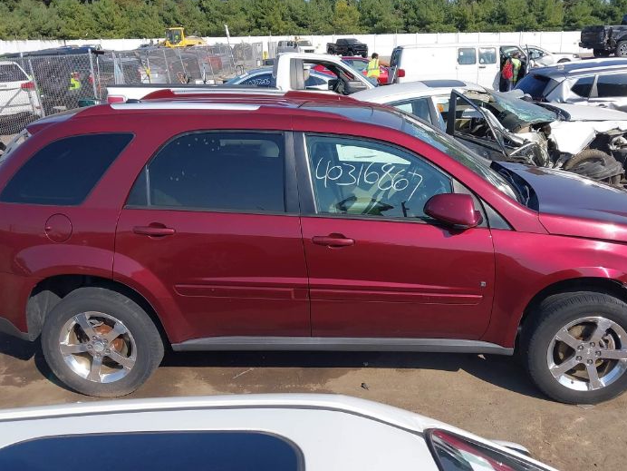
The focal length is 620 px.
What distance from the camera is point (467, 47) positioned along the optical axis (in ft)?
63.9

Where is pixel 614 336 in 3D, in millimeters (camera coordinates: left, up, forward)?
(-1835, -613, 3694)

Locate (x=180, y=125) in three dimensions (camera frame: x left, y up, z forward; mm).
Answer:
(824, 682, 3882)

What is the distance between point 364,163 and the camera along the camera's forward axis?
12.4 feet

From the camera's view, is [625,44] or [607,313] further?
[625,44]

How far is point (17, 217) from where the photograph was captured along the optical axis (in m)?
3.93

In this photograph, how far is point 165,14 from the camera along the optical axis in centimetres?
6212

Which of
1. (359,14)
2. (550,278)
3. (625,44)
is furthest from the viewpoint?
(359,14)

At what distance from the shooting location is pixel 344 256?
12.1 feet

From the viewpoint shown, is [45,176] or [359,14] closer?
[45,176]

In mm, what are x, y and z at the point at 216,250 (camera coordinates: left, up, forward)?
(587, -93, 3763)

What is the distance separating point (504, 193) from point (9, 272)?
10.3 ft

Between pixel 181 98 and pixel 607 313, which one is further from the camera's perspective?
pixel 181 98

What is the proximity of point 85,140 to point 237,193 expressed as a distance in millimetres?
1055

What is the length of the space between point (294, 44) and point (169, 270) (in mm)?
34856

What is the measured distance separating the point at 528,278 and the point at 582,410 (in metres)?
0.95

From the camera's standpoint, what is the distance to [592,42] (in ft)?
88.4

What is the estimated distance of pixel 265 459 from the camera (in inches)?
56.5

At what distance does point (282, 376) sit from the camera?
14.1 ft

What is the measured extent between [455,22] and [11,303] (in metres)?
58.6

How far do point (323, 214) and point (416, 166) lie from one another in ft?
2.10

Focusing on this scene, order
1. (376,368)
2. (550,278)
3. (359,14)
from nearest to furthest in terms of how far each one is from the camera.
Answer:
(550,278)
(376,368)
(359,14)

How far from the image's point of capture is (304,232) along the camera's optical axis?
3.69 m
